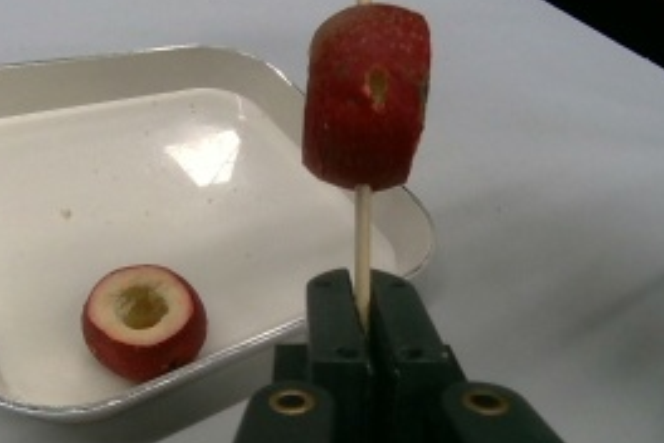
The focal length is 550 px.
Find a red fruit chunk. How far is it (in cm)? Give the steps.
Location: (370, 51)
Endpoints: (309, 90), (424, 100)
Span in pixels = sqrt((424 - 309)^2 + (100 - 90)^2) = 115 px
True span ≈ 1.6 cm
Depth = focal length * true span / span in pixels = 550 * 1.6 / 115 = 7.7 cm
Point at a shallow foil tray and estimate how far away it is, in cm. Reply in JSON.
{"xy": [79, 164], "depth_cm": 19.8}
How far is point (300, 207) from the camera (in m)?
0.208
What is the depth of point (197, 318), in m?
0.141
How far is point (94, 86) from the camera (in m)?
0.222
